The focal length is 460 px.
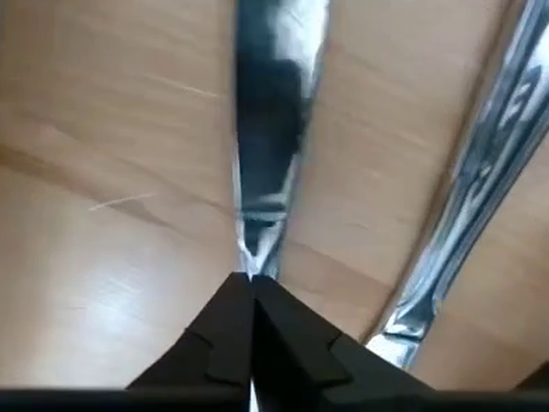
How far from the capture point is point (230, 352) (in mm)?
65

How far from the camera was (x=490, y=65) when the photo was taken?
0.105 meters

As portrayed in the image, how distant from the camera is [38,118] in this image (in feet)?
0.349

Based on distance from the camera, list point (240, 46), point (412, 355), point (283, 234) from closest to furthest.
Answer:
point (240, 46)
point (283, 234)
point (412, 355)

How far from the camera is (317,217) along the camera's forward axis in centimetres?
12.1

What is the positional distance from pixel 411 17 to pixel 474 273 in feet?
0.227

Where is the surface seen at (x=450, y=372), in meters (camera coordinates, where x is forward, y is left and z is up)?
(0.146, -0.053, -0.051)

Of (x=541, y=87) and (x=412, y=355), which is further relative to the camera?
(x=412, y=355)

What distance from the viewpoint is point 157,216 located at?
120mm

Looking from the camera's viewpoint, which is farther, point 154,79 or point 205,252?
point 205,252

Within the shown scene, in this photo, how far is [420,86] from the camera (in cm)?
10.7

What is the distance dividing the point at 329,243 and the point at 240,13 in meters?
0.062

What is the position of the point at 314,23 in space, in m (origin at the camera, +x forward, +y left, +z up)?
(0.098, -0.008, 0.038)

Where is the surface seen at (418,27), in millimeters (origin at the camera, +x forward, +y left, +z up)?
(101, -30, 37)

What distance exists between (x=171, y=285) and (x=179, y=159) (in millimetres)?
39

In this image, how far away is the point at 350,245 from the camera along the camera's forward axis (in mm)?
125

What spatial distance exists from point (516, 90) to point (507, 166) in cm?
1.8

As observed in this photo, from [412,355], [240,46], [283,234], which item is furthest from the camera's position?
[412,355]

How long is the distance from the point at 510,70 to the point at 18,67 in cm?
11.0

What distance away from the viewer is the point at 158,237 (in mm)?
123

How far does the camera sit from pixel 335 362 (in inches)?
2.56

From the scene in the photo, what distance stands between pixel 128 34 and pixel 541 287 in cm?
12.5

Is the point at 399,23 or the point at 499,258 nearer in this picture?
the point at 399,23
